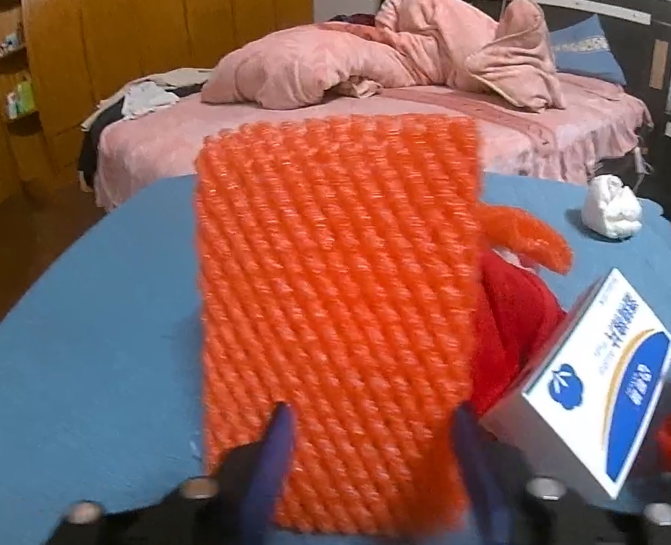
Looking through the camera, the surface at x=61, y=156 is about 228.3cm away.
From the lens, the surface at x=212, y=376 is about 13.4cm away.
The photo places the surface at x=92, y=132 at a depth of 126.1cm.
